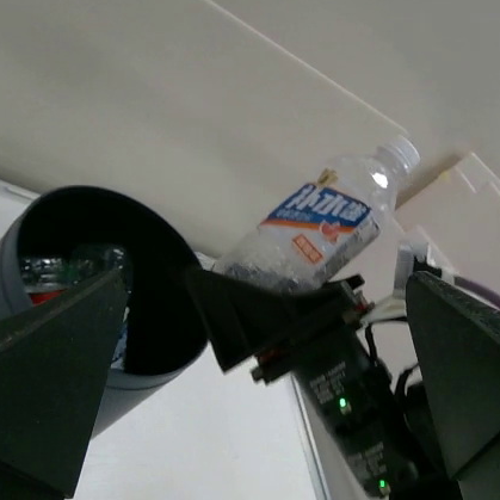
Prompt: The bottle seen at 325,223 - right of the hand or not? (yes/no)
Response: yes

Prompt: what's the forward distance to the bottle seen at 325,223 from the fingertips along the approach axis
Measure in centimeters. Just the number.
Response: 13.8

